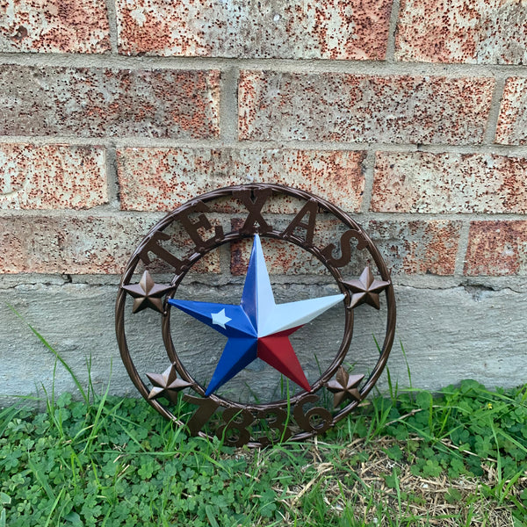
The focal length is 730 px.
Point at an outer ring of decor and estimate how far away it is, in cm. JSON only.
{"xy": [228, 239], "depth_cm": 70.9}
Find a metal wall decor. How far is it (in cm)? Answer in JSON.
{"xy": [253, 313], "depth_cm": 69.6}
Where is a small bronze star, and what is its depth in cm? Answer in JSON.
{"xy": [147, 293], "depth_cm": 70.0}
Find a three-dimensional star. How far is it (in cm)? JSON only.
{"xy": [256, 326], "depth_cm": 69.4}
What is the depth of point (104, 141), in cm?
69.5
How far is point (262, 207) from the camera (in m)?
0.704
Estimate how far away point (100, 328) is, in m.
0.762
